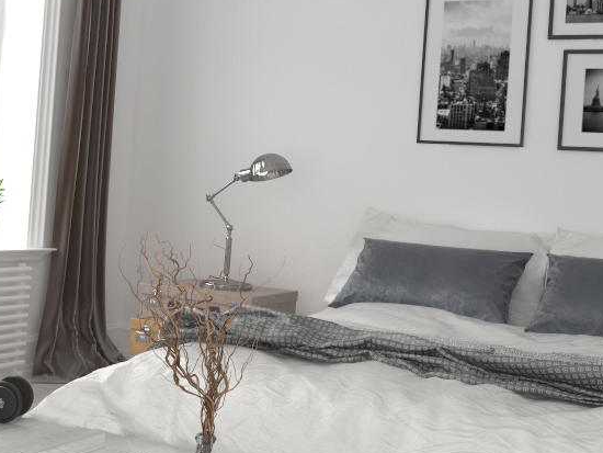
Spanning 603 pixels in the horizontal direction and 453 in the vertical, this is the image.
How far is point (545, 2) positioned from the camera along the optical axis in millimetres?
4766

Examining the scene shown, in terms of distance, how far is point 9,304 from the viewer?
4.97m

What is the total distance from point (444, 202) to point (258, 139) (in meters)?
1.14

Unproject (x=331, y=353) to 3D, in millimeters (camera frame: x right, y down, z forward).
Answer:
(98, 417, 3228)

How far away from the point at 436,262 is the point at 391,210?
0.75 meters

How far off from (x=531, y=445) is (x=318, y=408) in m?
0.60

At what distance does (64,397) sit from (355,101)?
2673 millimetres

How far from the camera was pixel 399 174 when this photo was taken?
5.09 metres

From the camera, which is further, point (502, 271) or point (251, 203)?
point (251, 203)

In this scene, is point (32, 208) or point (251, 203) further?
point (251, 203)

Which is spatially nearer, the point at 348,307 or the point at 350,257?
the point at 348,307

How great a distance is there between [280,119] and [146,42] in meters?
1.03

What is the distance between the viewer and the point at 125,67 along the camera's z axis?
5.70 meters

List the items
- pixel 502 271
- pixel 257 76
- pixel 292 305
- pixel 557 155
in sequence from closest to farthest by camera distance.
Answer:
pixel 502 271, pixel 557 155, pixel 292 305, pixel 257 76

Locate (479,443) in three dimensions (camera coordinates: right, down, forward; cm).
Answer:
(46, 55, 254)

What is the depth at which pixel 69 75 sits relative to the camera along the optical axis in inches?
202

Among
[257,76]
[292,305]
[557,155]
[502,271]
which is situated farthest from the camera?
[257,76]

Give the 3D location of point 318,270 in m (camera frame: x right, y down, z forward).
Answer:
(0.09, 0.24, 5.29)

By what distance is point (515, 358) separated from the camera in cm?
297

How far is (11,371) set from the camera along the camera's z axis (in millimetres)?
5009

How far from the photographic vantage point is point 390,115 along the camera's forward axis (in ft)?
16.8

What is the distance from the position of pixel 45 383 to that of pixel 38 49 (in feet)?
5.72

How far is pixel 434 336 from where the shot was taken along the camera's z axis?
3918mm
